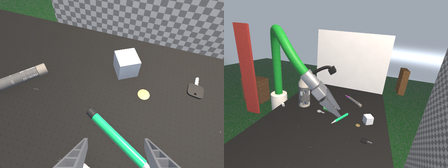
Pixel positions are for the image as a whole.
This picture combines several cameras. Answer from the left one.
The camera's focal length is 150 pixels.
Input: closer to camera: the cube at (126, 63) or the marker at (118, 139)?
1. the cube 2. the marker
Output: 2.
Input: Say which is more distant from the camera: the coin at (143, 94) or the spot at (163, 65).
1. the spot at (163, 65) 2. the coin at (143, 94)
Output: 1.
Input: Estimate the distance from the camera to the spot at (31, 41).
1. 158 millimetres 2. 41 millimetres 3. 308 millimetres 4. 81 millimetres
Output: 3.
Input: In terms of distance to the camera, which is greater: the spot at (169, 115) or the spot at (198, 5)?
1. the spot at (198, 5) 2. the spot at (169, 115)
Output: 1.
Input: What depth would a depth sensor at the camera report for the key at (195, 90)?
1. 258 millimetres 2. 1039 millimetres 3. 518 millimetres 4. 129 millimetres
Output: 1.
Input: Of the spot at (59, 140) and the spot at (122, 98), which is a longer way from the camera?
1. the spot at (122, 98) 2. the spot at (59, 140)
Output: 1.
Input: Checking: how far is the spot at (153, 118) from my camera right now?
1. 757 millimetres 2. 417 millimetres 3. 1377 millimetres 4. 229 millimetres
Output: 4.
